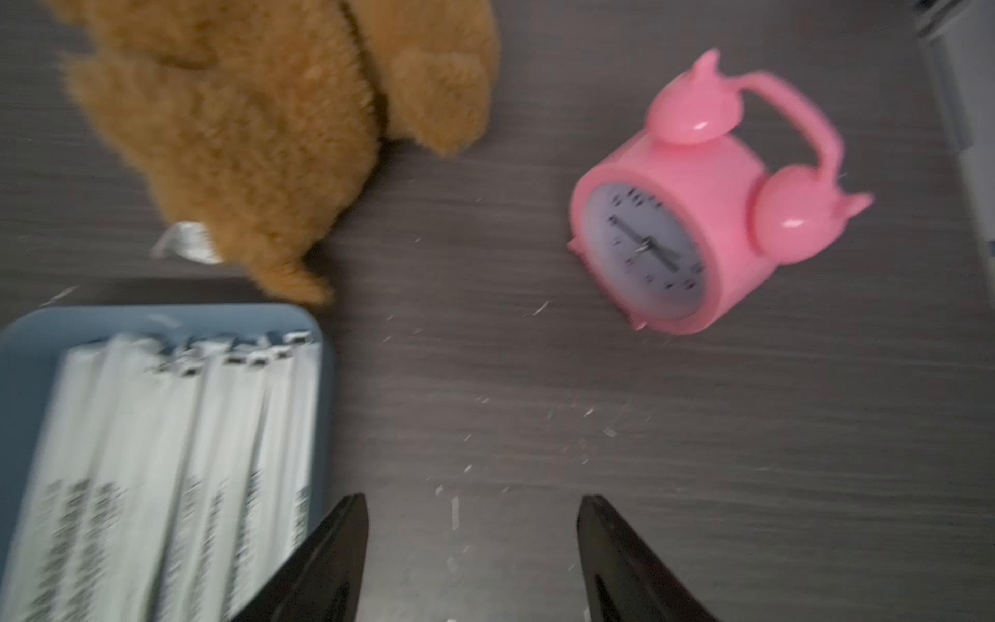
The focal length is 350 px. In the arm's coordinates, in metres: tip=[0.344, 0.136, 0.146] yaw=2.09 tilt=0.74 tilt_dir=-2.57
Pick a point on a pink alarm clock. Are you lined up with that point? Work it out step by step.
Pink alarm clock: pixel (694, 215)
Going straight down, the gripper lands at: (495, 457)
Error right in the image ~ 0.087 m
Error up in the image ~ 0.102 m
Image right, in the arm's axes = (cos(yaw), sin(yaw)) = (cos(2.09), sin(2.09)) = (-0.496, 0.868)
Image up, in the arm's axes = (-sin(yaw), cos(yaw)) = (-0.868, -0.496)
Move = error right * image right + error up * image up = 0.087 * (-0.496, 0.868) + 0.102 * (-0.868, -0.496) = (-0.132, 0.025) m
Target = tip + move = (0.344, 0.136) + (-0.132, 0.025) = (0.212, 0.161) m
Distance to move = sqrt((-0.132)**2 + 0.025**2) = 0.134 m
Lined up (within 0.02 m)? 0.134 >= 0.02, so no
